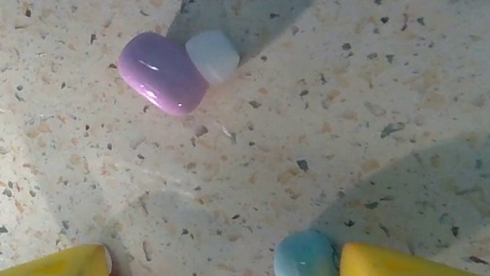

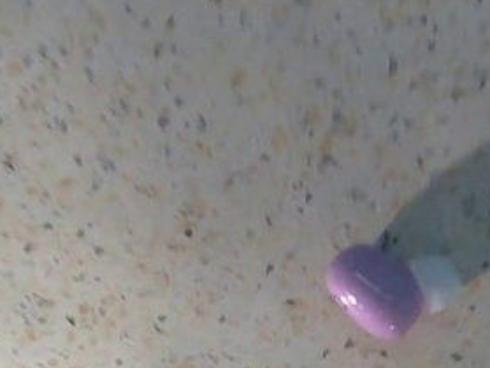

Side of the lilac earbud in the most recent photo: right.
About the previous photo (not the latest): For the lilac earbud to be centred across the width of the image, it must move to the right.
